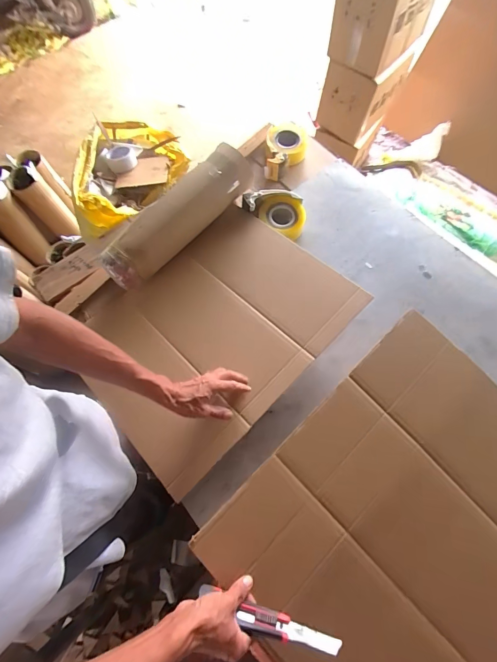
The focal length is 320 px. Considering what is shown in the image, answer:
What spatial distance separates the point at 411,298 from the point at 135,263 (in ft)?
2.279

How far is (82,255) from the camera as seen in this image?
876 mm

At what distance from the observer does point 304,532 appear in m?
0.521

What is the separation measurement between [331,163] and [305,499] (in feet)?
2.994

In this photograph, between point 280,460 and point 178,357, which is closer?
point 280,460

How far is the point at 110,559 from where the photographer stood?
49.7 centimetres

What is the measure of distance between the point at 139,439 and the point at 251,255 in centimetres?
53.5

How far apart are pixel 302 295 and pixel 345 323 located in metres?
0.131

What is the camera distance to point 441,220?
1769 millimetres

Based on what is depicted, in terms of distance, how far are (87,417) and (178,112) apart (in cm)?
230.8

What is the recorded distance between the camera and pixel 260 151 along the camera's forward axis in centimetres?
96.9

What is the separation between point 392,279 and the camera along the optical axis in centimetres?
83.6

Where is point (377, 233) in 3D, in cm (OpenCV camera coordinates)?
(35.4, -26.8, 88.4)

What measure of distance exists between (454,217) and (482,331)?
1264 millimetres

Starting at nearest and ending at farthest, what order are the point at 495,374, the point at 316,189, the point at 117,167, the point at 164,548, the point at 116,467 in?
the point at 116,467
the point at 495,374
the point at 316,189
the point at 117,167
the point at 164,548

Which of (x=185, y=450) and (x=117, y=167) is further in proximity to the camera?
(x=117, y=167)

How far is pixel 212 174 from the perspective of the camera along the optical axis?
0.791 metres

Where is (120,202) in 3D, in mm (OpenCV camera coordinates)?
(-401, -402, 1007)

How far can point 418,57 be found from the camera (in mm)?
1599

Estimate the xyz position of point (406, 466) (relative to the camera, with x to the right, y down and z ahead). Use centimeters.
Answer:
(27.7, 23.7, 56.6)

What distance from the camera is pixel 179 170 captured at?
1.019m

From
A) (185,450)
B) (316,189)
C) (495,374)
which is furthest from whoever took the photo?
(316,189)

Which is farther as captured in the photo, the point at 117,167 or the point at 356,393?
the point at 117,167
